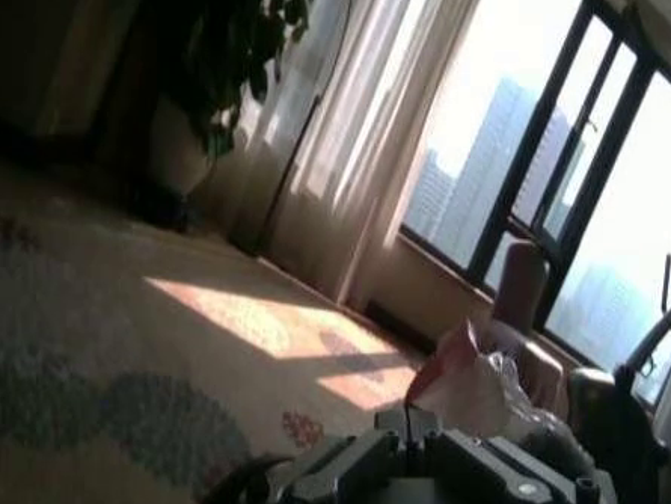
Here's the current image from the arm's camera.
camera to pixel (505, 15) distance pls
It's 333.8 cm away.

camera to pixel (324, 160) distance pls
It's 310.9 cm away.

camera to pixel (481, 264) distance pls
It's 352.3 cm away.

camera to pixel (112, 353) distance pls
It's 130.8 cm away.

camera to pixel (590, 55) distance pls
It's 342.0 cm away.

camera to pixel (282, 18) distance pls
It's 246.1 cm away.

